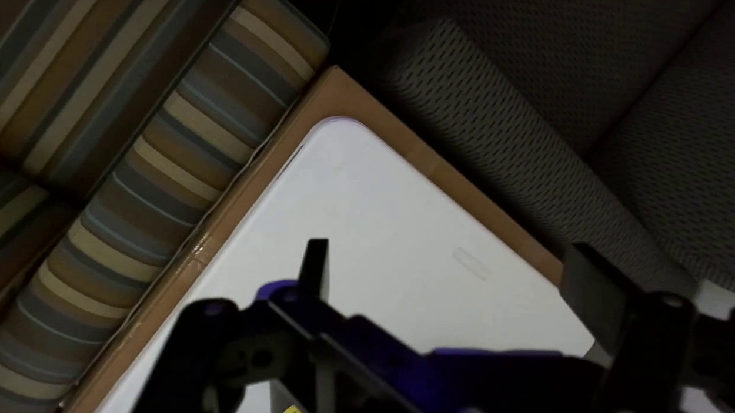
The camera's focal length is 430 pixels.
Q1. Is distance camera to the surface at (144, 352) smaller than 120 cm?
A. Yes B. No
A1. A

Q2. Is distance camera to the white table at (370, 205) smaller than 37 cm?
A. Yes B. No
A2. B

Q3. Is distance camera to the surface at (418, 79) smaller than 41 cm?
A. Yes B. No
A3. B

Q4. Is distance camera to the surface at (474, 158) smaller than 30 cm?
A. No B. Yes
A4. A

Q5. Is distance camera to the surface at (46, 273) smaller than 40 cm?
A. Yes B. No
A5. B

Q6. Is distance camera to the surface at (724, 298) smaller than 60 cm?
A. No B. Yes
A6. A

